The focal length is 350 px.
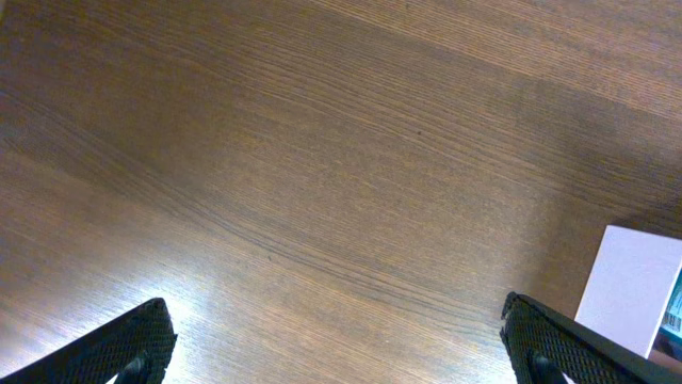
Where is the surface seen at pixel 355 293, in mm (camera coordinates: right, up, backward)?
(15, -111, -380)

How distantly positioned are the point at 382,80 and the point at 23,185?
465mm

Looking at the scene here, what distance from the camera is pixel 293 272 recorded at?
0.389 metres

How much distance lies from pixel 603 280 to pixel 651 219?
0.082 metres

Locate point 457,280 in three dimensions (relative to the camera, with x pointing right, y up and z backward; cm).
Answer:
(12.2, -9.2, -36.4)

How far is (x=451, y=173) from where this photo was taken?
361mm

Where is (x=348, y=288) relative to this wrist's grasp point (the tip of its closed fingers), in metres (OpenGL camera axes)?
(0.009, -0.071, -0.286)

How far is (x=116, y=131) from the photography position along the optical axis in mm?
415

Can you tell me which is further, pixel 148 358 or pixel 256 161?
pixel 256 161

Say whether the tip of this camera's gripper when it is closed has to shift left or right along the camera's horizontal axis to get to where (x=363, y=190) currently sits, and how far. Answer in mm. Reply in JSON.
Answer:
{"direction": "right", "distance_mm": 24}

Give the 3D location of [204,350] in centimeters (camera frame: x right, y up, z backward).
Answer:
(-16.4, -18.7, -40.8)

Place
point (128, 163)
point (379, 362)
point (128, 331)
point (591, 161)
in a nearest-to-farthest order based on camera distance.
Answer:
point (128, 331) → point (591, 161) → point (379, 362) → point (128, 163)

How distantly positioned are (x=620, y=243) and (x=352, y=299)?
0.864 ft

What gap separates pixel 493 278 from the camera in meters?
0.359

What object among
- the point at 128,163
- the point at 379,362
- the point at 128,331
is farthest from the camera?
the point at 128,163

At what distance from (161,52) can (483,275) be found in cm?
44.1

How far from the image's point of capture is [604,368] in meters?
0.060

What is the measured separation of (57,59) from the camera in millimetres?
423

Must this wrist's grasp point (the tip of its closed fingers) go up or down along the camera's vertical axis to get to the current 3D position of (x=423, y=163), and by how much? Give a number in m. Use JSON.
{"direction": "up", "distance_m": 0.064}

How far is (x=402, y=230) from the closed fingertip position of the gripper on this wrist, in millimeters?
283

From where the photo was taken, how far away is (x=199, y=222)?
0.403 metres

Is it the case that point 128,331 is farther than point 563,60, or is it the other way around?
point 563,60

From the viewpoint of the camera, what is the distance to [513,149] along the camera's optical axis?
35.2 cm

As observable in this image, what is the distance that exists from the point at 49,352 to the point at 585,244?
64.5cm

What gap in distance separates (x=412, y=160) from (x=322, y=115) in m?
0.109

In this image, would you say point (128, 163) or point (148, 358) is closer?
point (148, 358)

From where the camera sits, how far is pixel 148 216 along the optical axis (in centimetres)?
41.2
